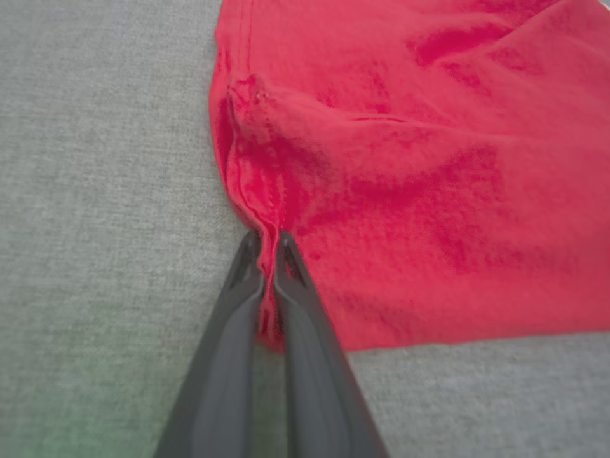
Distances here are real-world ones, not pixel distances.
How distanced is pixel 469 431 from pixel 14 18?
24.4 centimetres

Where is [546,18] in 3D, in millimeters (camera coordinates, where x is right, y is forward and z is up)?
(139, 180, 121)

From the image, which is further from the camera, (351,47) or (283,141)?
(351,47)

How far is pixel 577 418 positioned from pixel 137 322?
5.14 inches

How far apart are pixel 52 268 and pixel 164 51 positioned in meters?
0.104

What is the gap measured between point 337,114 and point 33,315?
0.118m

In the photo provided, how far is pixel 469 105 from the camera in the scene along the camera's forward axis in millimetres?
145

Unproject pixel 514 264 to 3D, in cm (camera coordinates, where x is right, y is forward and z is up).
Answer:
(7.1, 11.1, -1.2)

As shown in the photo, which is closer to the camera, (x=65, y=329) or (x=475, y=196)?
(x=65, y=329)

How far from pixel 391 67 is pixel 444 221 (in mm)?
78

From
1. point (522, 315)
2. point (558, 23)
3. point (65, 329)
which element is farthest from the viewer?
point (558, 23)

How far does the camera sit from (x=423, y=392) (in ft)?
0.291

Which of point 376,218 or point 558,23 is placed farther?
point 558,23

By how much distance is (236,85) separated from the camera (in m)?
0.119

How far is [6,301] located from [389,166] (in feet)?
0.404

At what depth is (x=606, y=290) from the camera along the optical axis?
0.115 metres

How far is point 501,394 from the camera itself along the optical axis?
0.093m

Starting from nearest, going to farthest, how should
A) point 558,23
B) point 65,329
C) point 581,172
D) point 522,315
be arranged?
1. point 65,329
2. point 522,315
3. point 581,172
4. point 558,23

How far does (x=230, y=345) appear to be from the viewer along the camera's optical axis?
0.064 meters

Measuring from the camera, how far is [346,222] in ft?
0.345

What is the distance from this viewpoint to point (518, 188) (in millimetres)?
120

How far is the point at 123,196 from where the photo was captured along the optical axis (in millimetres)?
95

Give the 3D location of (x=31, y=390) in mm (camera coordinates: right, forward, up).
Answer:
(-68, 69, -41)
